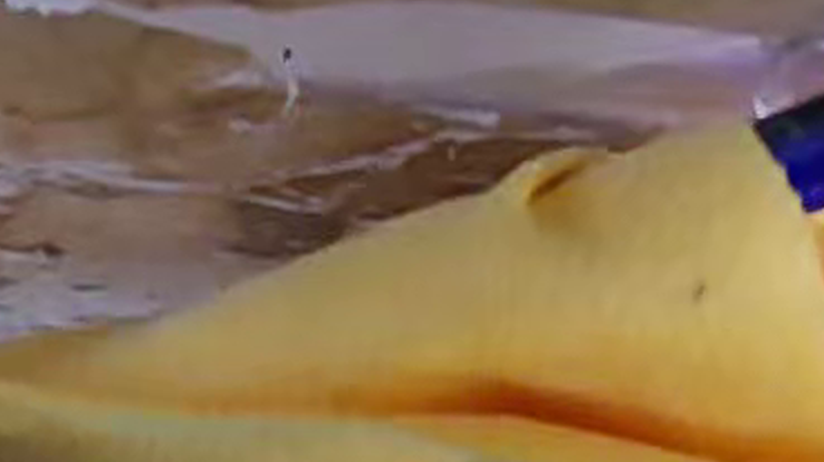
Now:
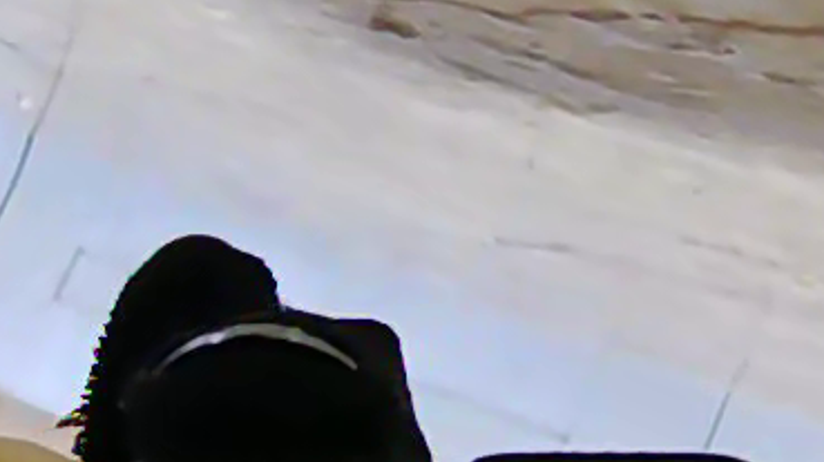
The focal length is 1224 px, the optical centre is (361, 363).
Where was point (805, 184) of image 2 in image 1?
hidden
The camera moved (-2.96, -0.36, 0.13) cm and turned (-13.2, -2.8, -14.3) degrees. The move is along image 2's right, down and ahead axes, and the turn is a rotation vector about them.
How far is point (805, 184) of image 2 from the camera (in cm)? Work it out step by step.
Match in image 1: hidden, so can't triangulate
Depth: about 15.9 cm
